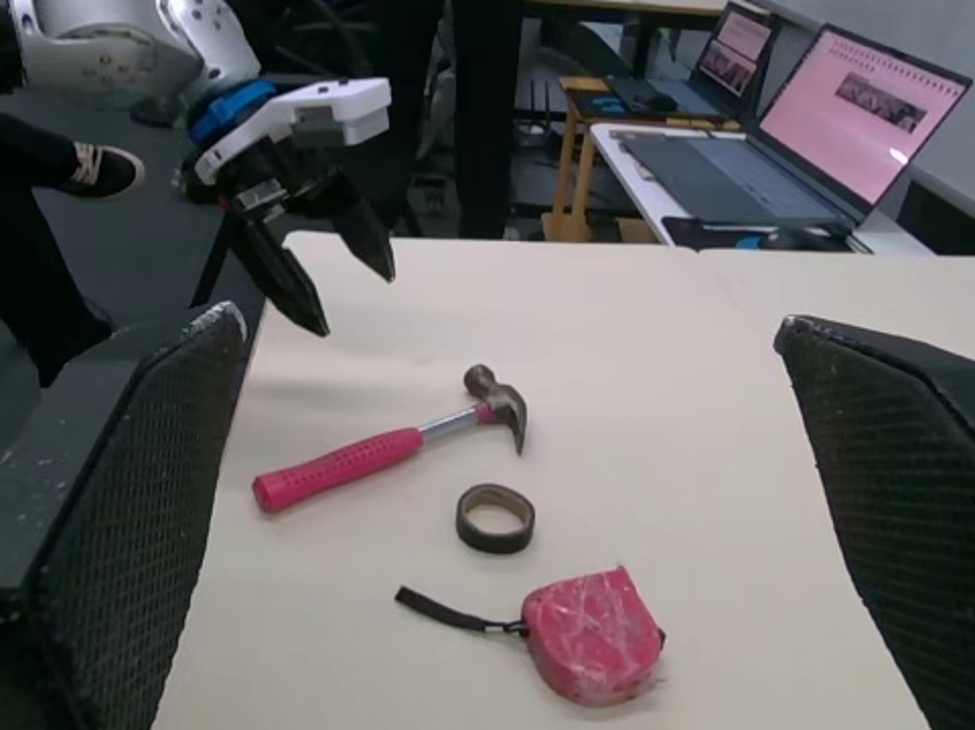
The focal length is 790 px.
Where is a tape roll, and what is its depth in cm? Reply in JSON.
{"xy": [487, 495], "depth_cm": 44.0}
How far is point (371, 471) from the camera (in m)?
0.457
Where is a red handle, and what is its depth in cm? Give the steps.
Position in the image: (280, 487)
Edge pixels: (255, 497), (422, 440)
Span in pixels = √((422 − 255)² + (497 − 440)²) = 176 px
Physical span ≈ 10.0 cm
Depth = focal length × physical span ÷ span in pixels = 790 × 10.0 ÷ 176 = 44.9 cm
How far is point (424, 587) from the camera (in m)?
0.390
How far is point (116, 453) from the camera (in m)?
0.067
